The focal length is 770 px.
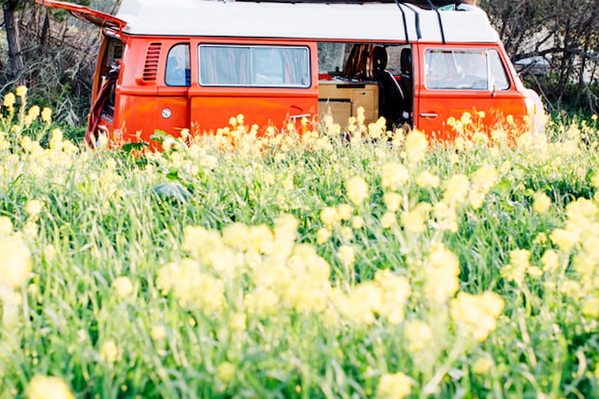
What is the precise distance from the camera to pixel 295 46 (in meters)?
8.32

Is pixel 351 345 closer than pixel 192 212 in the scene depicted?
Yes

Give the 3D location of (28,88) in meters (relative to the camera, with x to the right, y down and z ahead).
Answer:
(-5.84, -2.40, 16.33)

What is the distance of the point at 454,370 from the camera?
2405 mm

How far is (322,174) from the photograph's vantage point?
541cm

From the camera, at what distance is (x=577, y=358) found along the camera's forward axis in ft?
8.87

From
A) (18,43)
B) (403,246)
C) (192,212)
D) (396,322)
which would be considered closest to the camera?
(396,322)

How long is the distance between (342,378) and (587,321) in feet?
3.50

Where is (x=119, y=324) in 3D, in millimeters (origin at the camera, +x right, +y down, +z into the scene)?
(-564, 390, 2428)

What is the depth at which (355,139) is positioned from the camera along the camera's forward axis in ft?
21.7

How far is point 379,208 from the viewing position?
4714 mm

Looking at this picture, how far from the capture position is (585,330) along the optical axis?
8.88 feet

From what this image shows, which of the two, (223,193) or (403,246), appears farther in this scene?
(223,193)

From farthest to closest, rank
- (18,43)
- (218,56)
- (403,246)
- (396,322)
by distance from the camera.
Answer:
(18,43)
(218,56)
(403,246)
(396,322)

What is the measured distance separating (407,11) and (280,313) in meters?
6.90

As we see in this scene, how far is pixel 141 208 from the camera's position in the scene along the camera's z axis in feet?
13.4

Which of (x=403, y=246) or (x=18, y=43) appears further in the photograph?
(x=18, y=43)

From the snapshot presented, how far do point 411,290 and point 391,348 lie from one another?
0.38m

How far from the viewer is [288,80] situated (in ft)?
27.2

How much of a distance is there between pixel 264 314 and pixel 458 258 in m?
1.59

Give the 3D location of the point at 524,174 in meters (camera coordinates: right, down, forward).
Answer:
(1.59, -0.18, 5.55)

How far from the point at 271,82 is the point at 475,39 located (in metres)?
2.37

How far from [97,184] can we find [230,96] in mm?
3758
